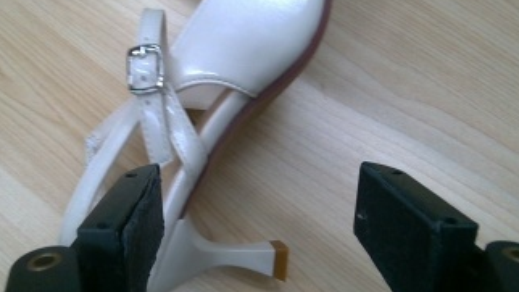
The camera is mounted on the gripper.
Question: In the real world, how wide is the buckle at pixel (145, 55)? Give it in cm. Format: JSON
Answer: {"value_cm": 1.2}

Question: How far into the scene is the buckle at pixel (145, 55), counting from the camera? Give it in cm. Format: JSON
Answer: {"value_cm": 12.0}

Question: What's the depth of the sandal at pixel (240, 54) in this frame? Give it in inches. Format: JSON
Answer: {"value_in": 5.0}

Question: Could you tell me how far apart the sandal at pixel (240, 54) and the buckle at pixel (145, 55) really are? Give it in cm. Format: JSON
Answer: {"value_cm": 3.4}

